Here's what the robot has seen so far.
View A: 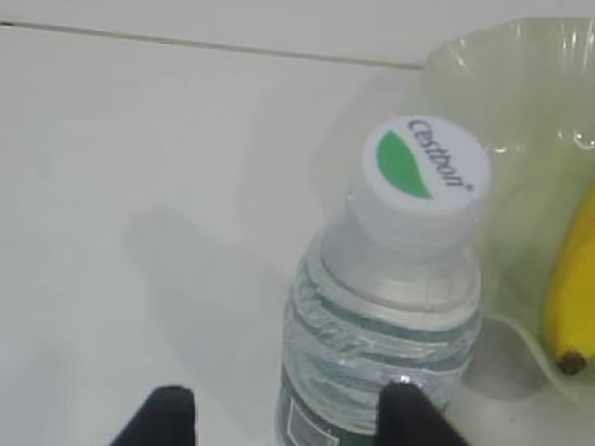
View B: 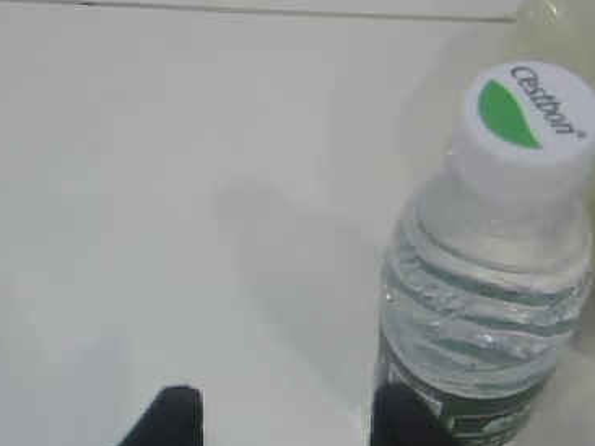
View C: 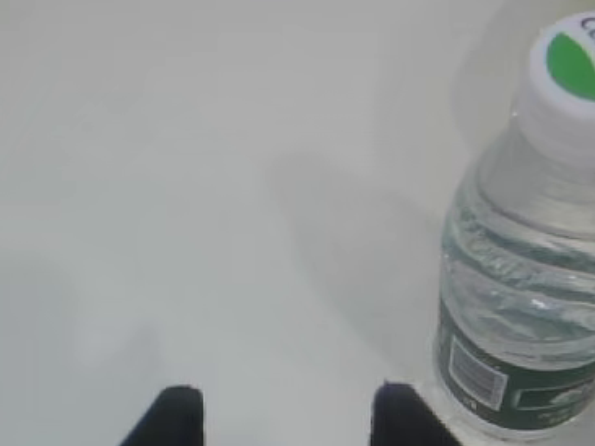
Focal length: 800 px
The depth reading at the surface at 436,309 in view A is 21.8 centimeters.
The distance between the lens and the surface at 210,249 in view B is 37.4 centimeters.
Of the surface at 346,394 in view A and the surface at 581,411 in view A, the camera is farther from the surface at 581,411 in view A.
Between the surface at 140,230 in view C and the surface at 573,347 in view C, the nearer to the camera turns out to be the surface at 573,347 in view C.
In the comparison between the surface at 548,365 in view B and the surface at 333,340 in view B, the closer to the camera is the surface at 548,365 in view B.
